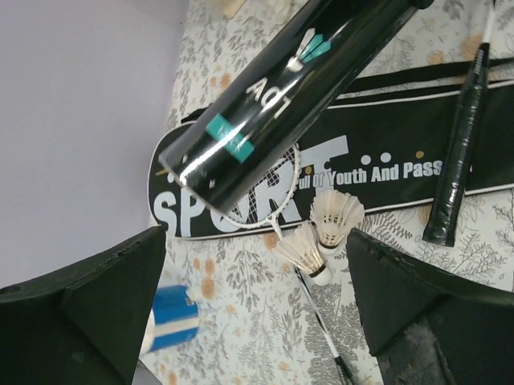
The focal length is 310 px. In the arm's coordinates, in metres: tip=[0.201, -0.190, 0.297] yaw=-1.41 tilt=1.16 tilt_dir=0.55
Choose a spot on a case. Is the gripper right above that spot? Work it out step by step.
Case: pixel (385, 164)
Where the gripper would land: (414, 241)
Offset right in the image ≈ -0.023 m
Offset up in the image ≈ 0.094 m
Image right, in the arm's axes = (cos(yaw), sin(yaw)) = (cos(-1.41), sin(-1.41)) = (0.160, -0.987)
Image up, in the arm's axes = (-sin(yaw), cos(yaw)) = (0.987, 0.160)
Move = offset right * image right + offset up * image up = -0.023 * (0.160, -0.987) + 0.094 * (0.987, 0.160) = (0.089, 0.038) m
New position = tip + move = (0.201, -0.190) + (0.089, 0.038) = (0.290, -0.152) m
Distance to move = sqrt(0.089^2 + 0.038^2) = 0.097 m
Lined up (within 0.02 m)? 0.097 >= 0.02, so no
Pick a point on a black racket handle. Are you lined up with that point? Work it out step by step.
Black racket handle: pixel (462, 152)
Where the gripper would land: (414, 241)
Offset right in the image ≈ 0.059 m
Offset up in the image ≈ 0.088 m
Image right, in the arm's axes = (cos(yaw), sin(yaw)) = (cos(-1.41), sin(-1.41)) = (0.160, -0.987)
Image up, in the arm's axes = (-sin(yaw), cos(yaw)) = (0.987, 0.160)
Move = offset right * image right + offset up * image up = 0.059 * (0.160, -0.987) + 0.088 * (0.987, 0.160) = (0.096, -0.044) m
New position = tip + move = (0.201, -0.190) + (0.096, -0.044) = (0.297, -0.234) m
Distance to move = sqrt(0.096^2 + (-0.044)^2) = 0.106 m
Lined up (within 0.02 m)? 0.106 >= 0.02, so no
